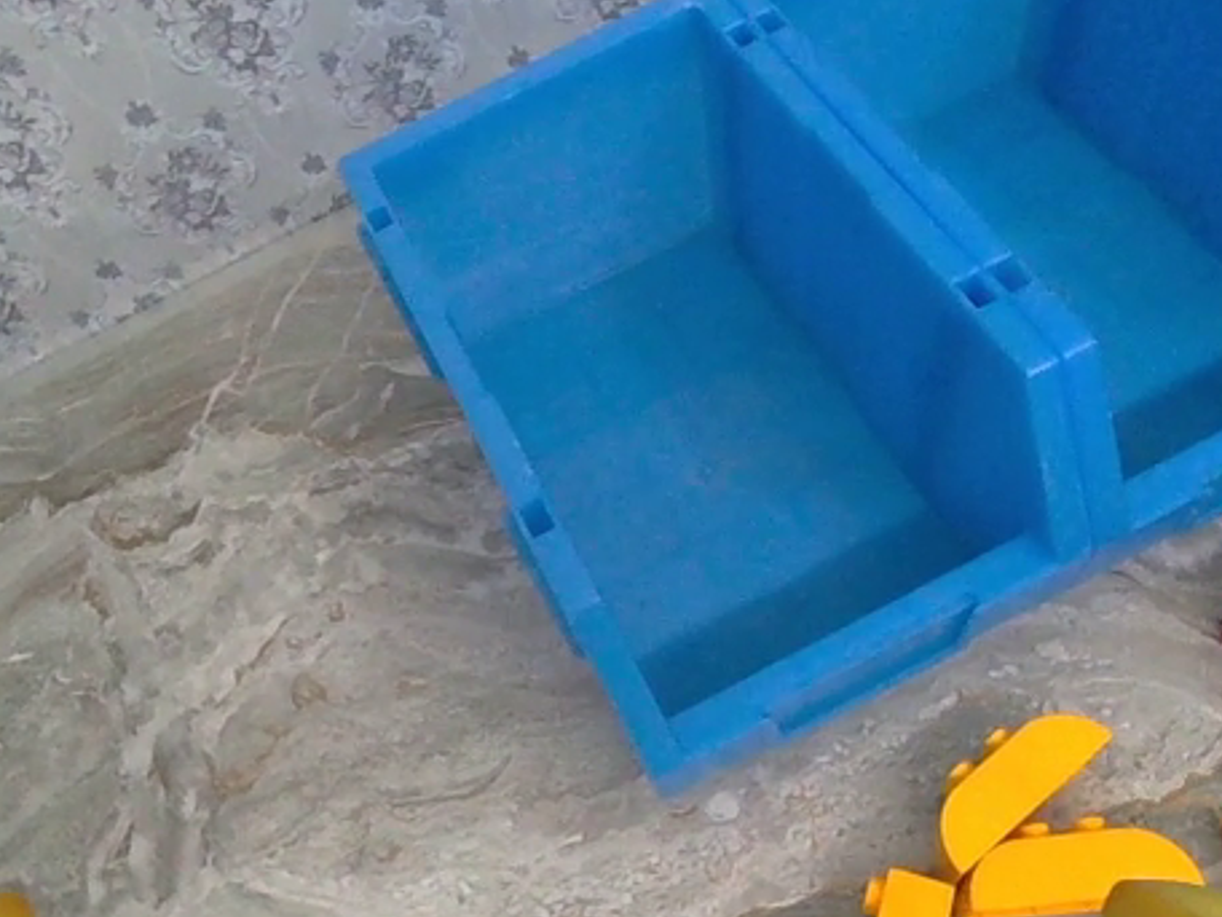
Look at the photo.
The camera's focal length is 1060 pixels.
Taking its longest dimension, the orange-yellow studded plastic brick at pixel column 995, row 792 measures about 5.8 centimeters.
